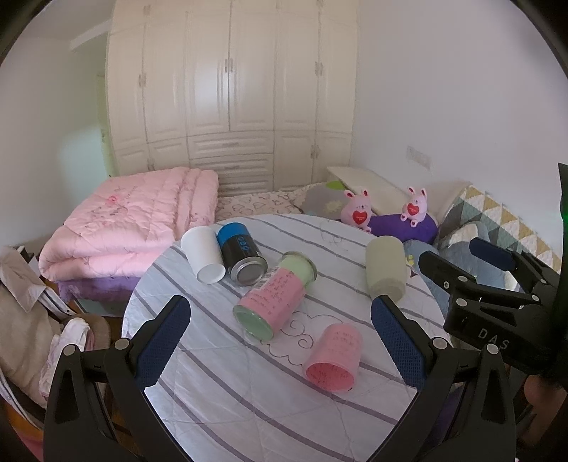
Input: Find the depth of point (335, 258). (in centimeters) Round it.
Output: 43 cm
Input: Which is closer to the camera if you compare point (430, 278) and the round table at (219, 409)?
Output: Point (430, 278)
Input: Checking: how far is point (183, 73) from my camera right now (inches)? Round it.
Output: 54 in
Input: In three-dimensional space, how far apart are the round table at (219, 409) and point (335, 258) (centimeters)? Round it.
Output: 34 cm
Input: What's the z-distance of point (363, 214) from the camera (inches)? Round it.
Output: 29 in
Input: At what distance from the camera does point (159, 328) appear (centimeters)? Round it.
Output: 8 cm
